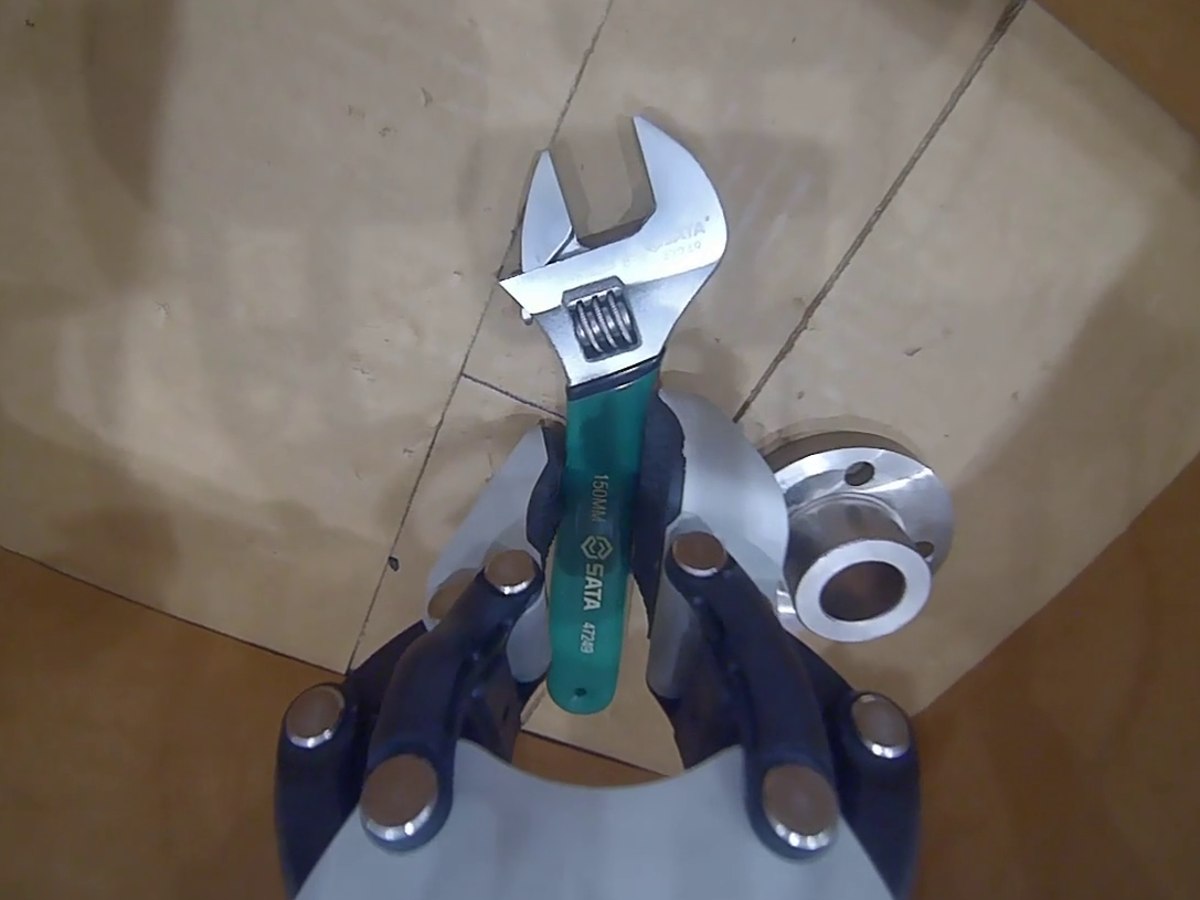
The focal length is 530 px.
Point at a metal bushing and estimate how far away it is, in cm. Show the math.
Position in the image: (868, 511)
Edge pixels: (852, 432), (882, 635)
Apparent size = √((882 − 852)² + (635 − 432)²) = 205 px
Actual size ≈ 5.0 cm
Distance = focal length × actual size ÷ apparent size = 530 × 5.0 ÷ 205 = 12.9 cm
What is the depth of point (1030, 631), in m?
0.150
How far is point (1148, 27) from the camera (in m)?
0.076
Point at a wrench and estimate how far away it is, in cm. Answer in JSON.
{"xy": [607, 305], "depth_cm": 10.6}
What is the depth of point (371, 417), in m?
0.120
